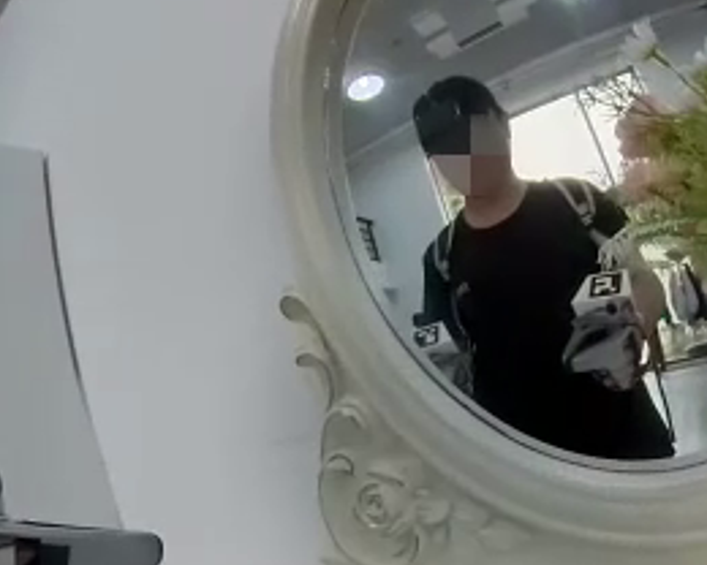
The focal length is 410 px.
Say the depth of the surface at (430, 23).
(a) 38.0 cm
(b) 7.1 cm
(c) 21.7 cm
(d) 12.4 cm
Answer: (a) 38.0 cm
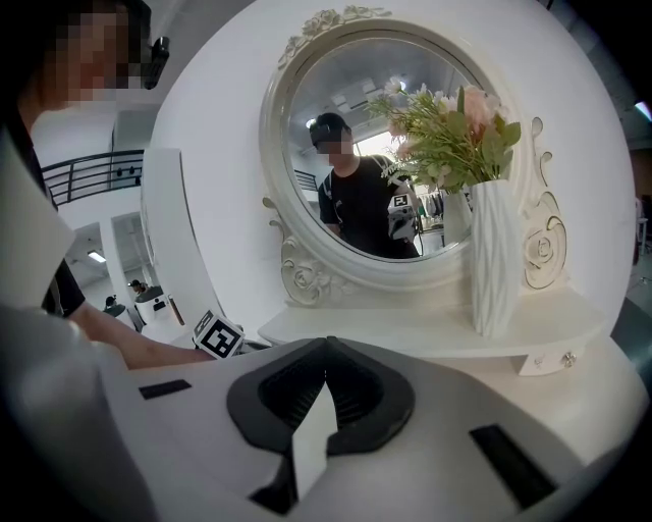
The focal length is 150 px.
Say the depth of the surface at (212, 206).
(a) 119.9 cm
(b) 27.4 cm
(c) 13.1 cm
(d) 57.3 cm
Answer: (d) 57.3 cm
